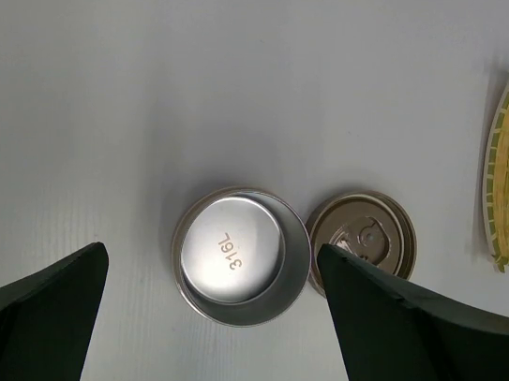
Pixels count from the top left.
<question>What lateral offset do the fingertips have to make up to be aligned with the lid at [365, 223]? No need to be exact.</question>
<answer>right 14cm</answer>
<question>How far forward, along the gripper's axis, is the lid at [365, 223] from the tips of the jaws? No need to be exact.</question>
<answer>~14cm</answer>
